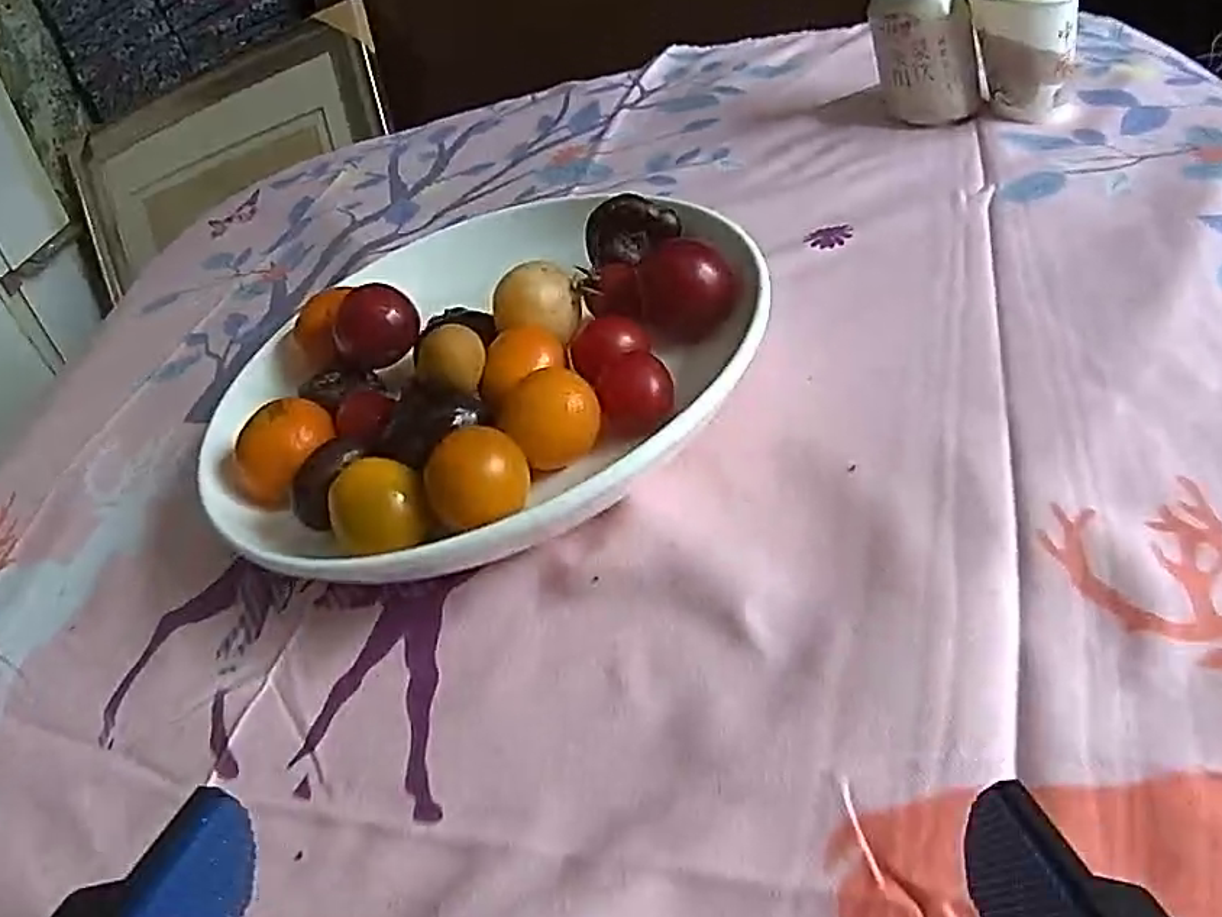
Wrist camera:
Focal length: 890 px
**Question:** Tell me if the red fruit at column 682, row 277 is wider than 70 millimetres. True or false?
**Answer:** false

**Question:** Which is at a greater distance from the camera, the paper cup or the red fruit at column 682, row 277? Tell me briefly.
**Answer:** The paper cup is more distant.

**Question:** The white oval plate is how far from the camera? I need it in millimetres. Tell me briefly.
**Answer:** Estimated at 452 millimetres.

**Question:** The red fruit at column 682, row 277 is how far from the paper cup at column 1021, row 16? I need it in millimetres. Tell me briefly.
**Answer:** Best guess: 286 millimetres.

